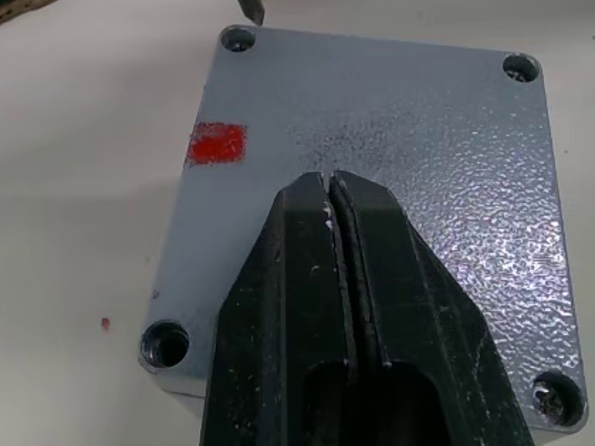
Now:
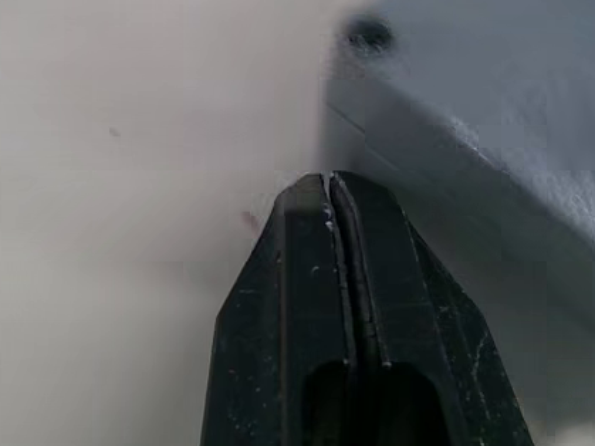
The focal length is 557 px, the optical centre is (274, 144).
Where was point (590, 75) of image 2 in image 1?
hidden
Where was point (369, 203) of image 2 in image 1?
on the gripper
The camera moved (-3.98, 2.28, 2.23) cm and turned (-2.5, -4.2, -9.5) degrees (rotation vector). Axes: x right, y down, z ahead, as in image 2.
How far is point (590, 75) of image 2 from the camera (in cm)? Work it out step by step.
In image 1: hidden, so can't triangulate
Depth by eye ≈ 7.8 cm
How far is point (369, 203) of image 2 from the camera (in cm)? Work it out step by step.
In image 1: it moves with the camera, so can't triangulate
Depth by eye ≈ 7.8 cm
